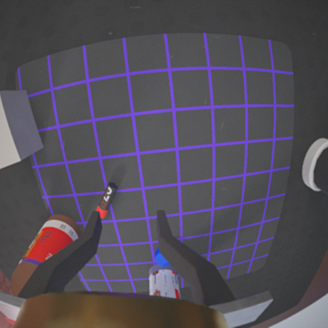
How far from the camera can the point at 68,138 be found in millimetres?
215

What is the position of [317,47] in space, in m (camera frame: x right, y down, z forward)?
(0.250, -0.183, 0.200)

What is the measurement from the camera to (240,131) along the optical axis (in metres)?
0.234

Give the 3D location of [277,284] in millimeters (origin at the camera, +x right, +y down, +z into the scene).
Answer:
(312, 321, 385)

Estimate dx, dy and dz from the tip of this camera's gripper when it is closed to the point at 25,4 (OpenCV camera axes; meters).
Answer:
(-0.156, -0.256, 0.014)

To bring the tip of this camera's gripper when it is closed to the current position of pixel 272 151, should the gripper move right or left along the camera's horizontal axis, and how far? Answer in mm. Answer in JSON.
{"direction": "right", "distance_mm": 181}

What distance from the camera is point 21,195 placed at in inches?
9.21

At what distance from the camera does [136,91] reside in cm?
20.6

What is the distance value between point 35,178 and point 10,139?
0.090 meters

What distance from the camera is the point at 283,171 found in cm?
26.2

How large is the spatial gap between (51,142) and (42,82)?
0.078 meters

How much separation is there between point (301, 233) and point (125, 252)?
0.360 metres

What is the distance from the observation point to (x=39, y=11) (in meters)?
0.154

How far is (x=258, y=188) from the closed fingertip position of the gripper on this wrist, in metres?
0.216

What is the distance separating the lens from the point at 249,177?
0.257 m

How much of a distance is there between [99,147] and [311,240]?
1.594ft

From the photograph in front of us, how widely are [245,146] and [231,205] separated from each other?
89mm

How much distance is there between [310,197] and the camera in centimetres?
29.0

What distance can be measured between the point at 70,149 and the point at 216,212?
0.721ft

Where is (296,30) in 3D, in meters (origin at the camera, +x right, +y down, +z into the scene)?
(0.201, -0.196, 0.190)

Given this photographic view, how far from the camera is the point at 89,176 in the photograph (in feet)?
0.768
